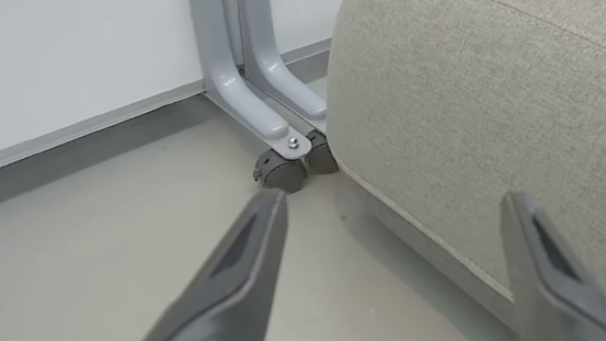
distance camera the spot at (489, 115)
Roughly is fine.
Maybe 366 mm.
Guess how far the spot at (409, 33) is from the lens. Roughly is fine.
413 mm.
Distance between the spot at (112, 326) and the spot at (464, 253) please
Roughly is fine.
Best guess: 351 mm.
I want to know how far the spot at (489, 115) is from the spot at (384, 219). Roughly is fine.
That's roughly 206 mm.
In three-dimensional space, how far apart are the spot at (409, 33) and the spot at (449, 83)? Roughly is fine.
About 55 mm.
